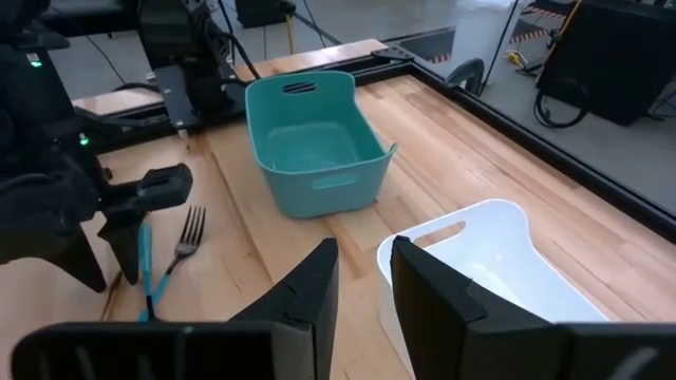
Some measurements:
Prompt: Which side, right or left, should the arm veer to avoid clipping the white rectangular plastic bin at <491, 252>?
Response: left

Prompt: If a pan meant to centre the white rectangular plastic bin at <491, 252> went the right way but far too far, which edge of the view would the white rectangular plastic bin at <491, 252> drift toward, right or left?
Response: left

